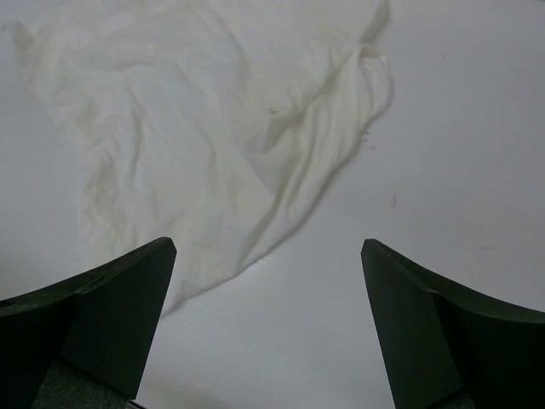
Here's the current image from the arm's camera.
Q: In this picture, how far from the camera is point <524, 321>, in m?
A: 0.057 m
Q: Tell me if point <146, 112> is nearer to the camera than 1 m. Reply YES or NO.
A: YES
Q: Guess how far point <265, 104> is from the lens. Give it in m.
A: 0.441 m
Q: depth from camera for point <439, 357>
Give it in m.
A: 0.078 m
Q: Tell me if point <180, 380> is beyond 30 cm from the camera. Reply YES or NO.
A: YES
